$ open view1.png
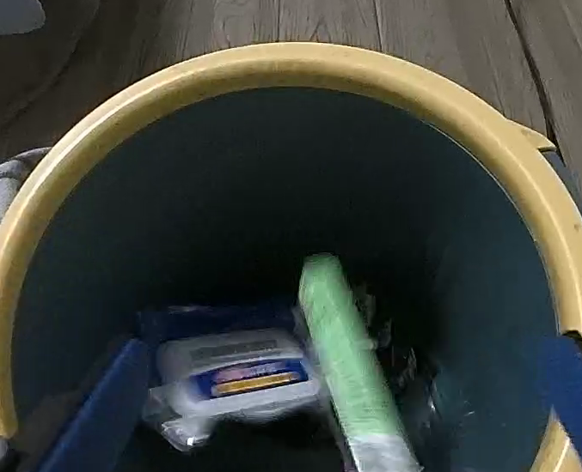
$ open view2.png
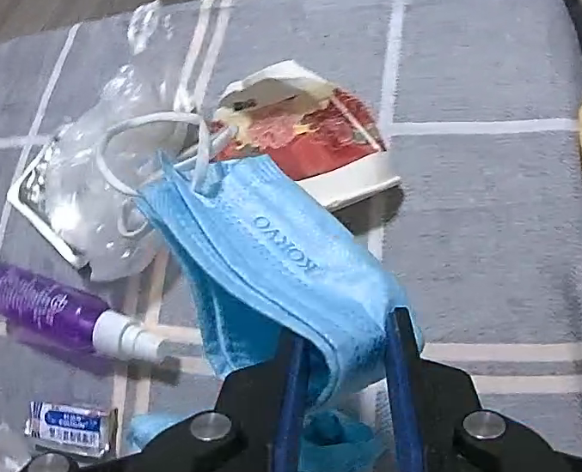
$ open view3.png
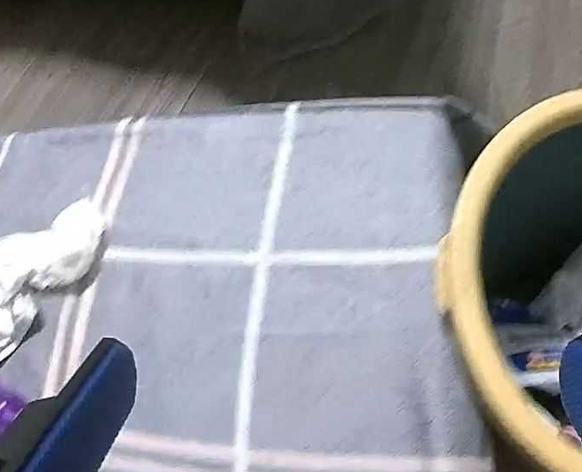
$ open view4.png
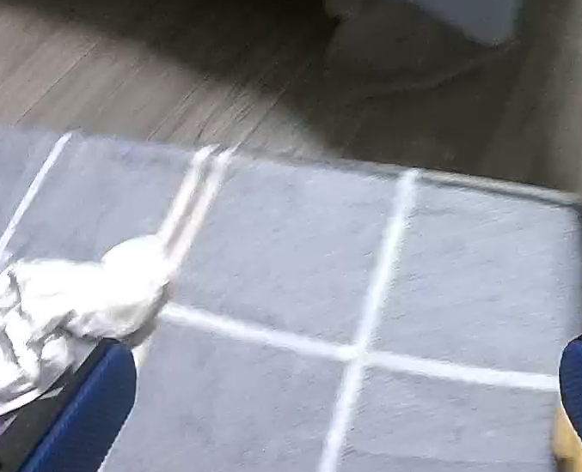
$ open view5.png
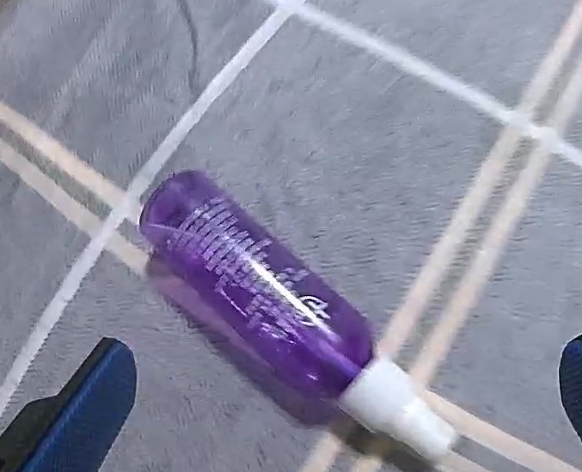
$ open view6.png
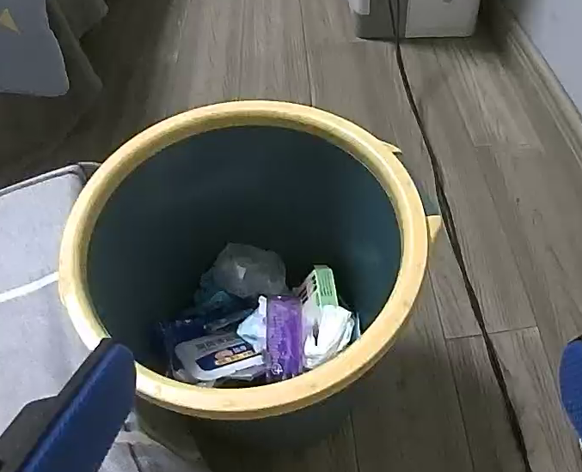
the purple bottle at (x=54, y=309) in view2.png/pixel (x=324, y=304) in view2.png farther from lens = purple bottle at (x=54, y=309) in view2.png
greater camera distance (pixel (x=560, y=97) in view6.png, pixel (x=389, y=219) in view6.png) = pixel (x=560, y=97) in view6.png
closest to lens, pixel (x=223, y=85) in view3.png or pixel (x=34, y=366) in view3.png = pixel (x=34, y=366) in view3.png
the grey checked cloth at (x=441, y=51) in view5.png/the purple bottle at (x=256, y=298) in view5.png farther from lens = grey checked cloth
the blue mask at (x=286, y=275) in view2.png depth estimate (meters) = 0.123
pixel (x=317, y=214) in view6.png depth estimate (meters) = 0.485
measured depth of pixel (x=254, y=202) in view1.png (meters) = 0.306
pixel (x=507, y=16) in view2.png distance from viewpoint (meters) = 0.278
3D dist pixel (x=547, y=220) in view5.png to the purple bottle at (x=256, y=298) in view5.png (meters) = 0.115
